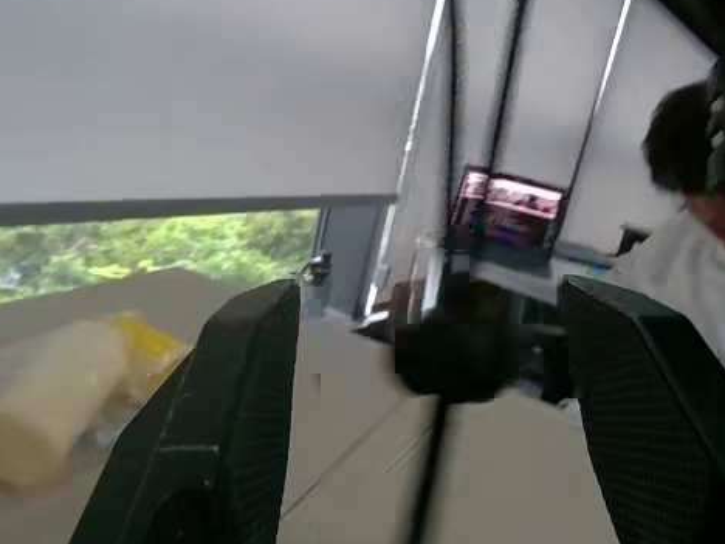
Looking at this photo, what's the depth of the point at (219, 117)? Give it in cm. Approximately 95.2 cm
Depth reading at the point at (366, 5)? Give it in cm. Approximately 118.5 cm
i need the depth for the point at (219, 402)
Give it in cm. Approximately 6.7 cm
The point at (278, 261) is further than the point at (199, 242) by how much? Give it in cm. Approximately 25.6 cm
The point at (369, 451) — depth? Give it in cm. Approximately 48.0 cm
